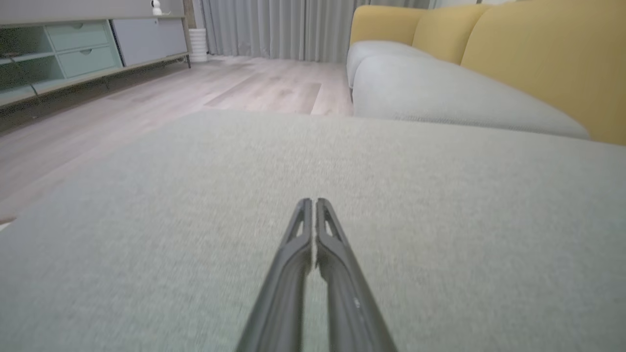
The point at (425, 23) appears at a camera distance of 207cm.
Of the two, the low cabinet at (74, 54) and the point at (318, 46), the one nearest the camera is the low cabinet at (74, 54).
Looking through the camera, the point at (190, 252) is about 18cm away.
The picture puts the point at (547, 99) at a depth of 77cm.
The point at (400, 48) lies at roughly 179cm from the camera.
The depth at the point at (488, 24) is 116cm.
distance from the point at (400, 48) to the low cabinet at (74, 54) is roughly 218cm
